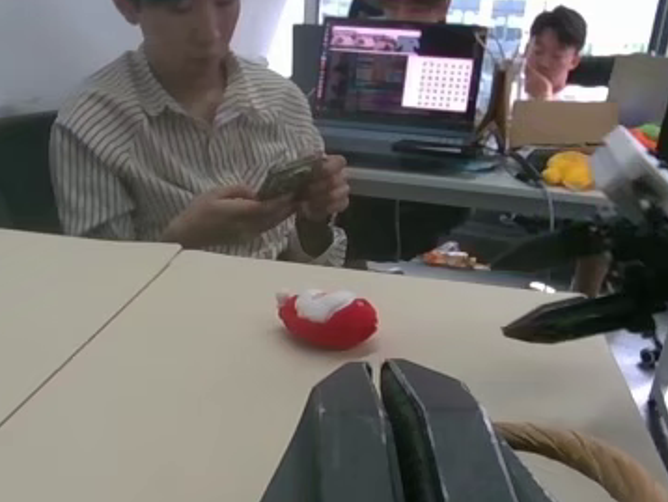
**Question:** Wider than 0.03 meters? I mean the red toy.
**Answer:** Yes

**Question:** How long is the red toy in reality (metres)? Roughly is fine.
**Answer:** 0.08

**Question:** the depth at the red toy (metres)? Roughly is fine.
**Answer:** 0.57

